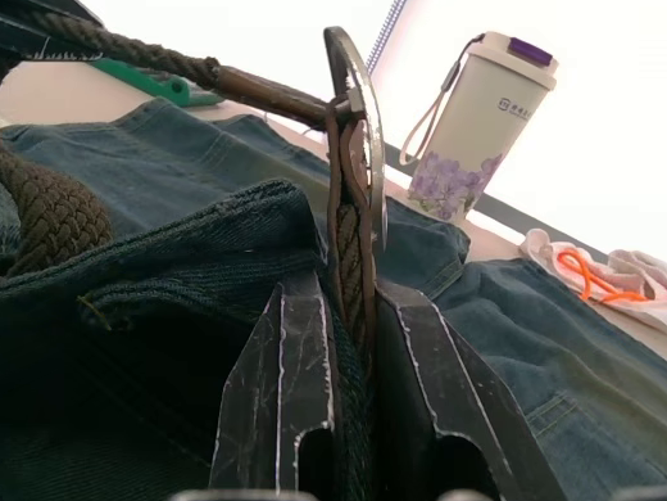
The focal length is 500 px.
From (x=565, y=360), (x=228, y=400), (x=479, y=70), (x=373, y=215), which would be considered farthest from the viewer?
(x=479, y=70)

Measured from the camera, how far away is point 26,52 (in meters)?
0.116

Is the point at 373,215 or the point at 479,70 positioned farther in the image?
the point at 479,70

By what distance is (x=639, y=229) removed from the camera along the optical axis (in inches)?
27.66

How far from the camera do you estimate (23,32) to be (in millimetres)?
114

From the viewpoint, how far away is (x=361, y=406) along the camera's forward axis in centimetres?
7.6

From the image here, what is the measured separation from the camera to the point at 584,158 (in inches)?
27.82

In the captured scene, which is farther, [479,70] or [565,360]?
[479,70]

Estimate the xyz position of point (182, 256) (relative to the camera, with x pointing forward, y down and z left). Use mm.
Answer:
(95, 1, 29)

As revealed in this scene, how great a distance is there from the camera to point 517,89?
0.434m

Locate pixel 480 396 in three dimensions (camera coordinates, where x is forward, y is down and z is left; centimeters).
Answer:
(6.6, 1.9, -1.9)

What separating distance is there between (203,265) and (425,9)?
2.431 ft

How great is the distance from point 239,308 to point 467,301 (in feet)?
0.767

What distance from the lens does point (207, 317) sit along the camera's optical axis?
0.095 meters

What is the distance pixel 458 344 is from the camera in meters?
0.073

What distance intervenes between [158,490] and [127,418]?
0.017m

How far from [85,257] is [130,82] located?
17.60 inches

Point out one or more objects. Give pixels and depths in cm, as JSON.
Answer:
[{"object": "silver buckle", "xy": [358, 136], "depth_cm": 9.5}]
